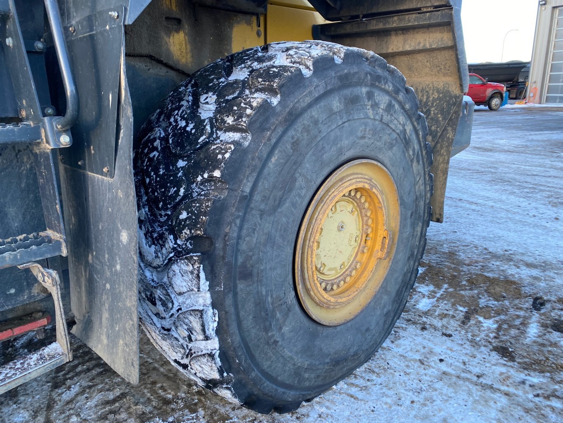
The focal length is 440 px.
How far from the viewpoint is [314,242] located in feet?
5.19

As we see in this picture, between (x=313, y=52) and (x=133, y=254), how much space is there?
0.86 meters

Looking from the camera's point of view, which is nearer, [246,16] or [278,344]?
[278,344]

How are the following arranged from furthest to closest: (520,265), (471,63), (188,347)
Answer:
1. (471,63)
2. (520,265)
3. (188,347)

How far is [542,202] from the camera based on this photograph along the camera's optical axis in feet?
15.4

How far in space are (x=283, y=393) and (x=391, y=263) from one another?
2.57 feet

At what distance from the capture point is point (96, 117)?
3.77 feet

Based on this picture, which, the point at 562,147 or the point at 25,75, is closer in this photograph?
the point at 25,75

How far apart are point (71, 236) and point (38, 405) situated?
89 centimetres

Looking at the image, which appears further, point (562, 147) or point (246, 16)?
point (562, 147)

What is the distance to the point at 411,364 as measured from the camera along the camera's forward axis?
83.1 inches

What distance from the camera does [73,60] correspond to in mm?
1173

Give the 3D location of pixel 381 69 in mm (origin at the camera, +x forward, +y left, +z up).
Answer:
(1711, -387, 547)

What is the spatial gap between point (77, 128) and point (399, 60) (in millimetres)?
2032

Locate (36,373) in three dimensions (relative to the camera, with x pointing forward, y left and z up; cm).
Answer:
(124, 68, -45)

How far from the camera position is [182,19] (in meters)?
1.87

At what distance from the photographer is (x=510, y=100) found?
25.5m

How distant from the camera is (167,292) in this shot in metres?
1.35

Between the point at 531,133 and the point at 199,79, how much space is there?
10.9 meters

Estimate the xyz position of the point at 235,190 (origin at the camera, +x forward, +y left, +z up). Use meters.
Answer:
(1.26, 0.13, 0.06)

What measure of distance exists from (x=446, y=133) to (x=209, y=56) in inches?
56.7

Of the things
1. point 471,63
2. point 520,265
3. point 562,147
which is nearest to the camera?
point 520,265

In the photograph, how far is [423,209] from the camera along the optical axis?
2143 millimetres
